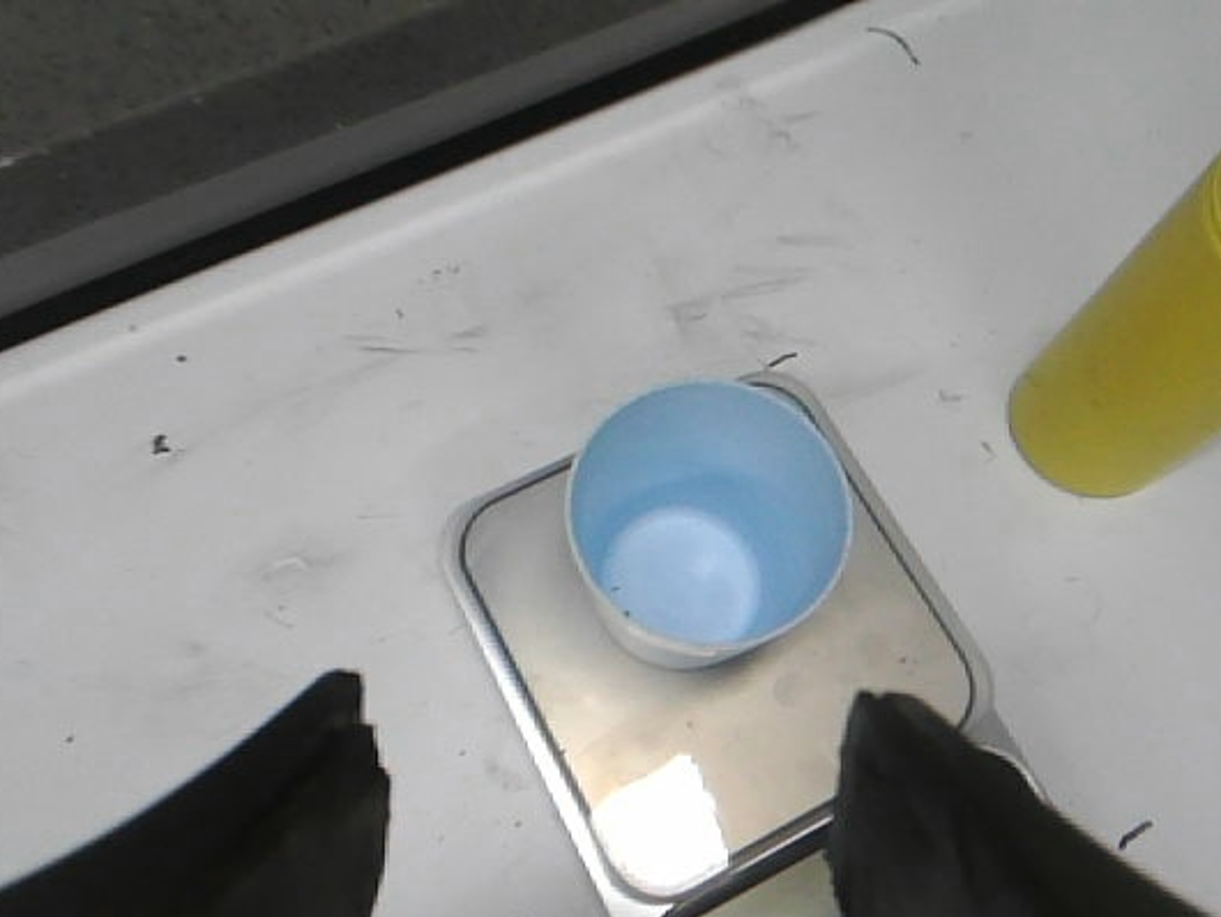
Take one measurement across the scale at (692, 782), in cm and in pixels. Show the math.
Real size ≈ 14.5 cm
Opposite edges: (555, 805), (951, 614)
Size in the image = √((951 − 555)² + (805 − 614)²) = 440 px
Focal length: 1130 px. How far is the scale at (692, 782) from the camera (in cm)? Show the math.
Depth = focal length × real size / size in the image = 1130 × 14.5 / 440 = 37.2 cm
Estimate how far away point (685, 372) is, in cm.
44.3
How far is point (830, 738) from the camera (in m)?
0.36
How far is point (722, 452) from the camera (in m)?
0.32
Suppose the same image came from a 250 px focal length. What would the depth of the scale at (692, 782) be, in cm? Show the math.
Depth = focal length × real size / size in the image = 250 × 14.5 / 440 = 8.2 cm
